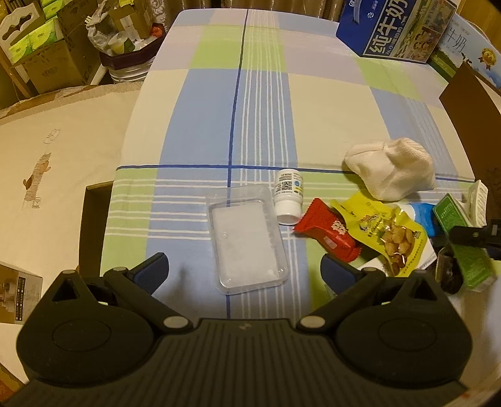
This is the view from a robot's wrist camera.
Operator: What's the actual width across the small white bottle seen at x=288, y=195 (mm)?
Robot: About 26 mm
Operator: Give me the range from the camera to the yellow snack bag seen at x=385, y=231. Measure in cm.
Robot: About 18.8 cm
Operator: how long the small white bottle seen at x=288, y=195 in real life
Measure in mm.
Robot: About 53 mm
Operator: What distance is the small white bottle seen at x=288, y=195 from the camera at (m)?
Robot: About 0.204 m
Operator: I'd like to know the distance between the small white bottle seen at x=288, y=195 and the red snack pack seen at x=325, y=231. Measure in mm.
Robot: About 46 mm
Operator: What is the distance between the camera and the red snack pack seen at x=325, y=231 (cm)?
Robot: About 19.0 cm
